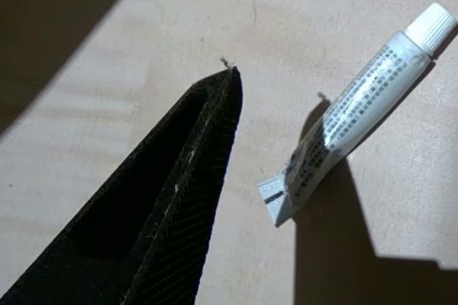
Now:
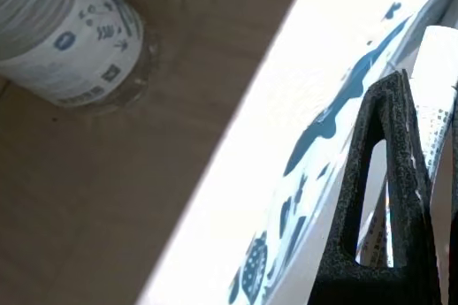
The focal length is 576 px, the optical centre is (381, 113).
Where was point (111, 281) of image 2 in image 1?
out of view
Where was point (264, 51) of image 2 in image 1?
out of view
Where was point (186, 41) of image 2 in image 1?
out of view
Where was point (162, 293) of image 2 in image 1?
out of view
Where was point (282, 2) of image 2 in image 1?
out of view
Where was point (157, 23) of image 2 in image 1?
out of view
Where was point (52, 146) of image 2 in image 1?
out of view
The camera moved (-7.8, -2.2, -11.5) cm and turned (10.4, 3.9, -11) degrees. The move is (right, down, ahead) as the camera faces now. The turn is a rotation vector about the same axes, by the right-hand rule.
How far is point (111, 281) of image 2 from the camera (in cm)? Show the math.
In image 1: out of view, so can't triangulate
Depth by eye ≈ 29.8 cm
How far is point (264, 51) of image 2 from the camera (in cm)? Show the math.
In image 1: out of view, so can't triangulate
Depth by eye ≈ 33.2 cm
